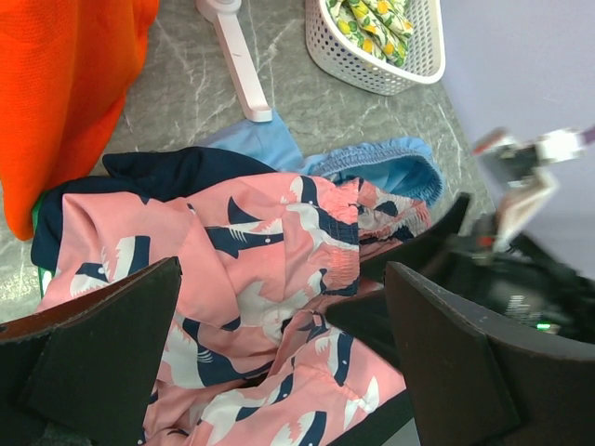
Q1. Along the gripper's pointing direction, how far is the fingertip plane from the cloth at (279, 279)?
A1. 63 mm.

